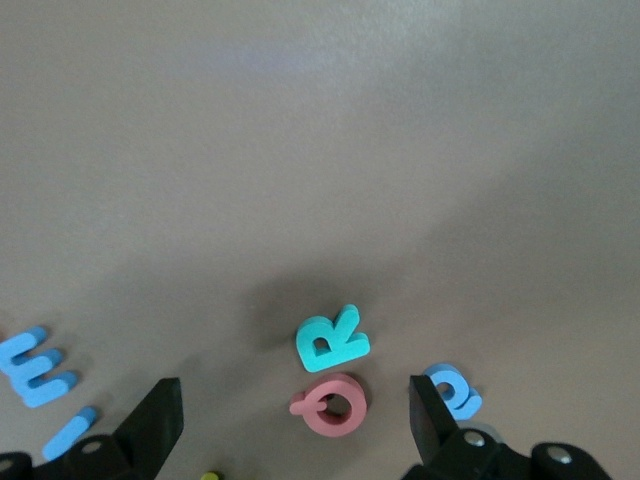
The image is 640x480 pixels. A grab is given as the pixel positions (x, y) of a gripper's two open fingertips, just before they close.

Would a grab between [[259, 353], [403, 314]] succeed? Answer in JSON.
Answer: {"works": true}

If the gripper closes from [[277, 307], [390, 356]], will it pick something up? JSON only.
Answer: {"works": true}

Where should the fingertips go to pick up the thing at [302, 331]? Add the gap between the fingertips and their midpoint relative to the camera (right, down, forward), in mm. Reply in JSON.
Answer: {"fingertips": [[266, 362], [398, 310]], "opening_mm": 72, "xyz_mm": [5, 48, 195]}

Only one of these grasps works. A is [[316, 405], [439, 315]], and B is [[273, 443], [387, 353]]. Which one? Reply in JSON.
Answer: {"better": "B", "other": "finger_hits_object"}

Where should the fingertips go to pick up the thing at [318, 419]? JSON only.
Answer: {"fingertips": [[253, 396], [399, 409]]}

